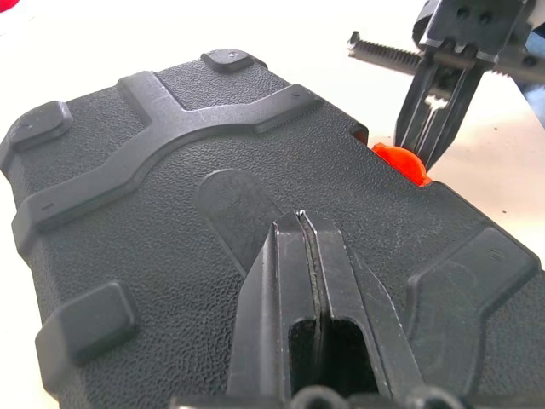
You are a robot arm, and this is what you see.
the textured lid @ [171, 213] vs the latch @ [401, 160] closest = the textured lid
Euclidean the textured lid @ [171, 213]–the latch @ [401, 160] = 10 centimeters
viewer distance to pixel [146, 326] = 10 centimeters
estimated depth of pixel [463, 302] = 10 centimeters
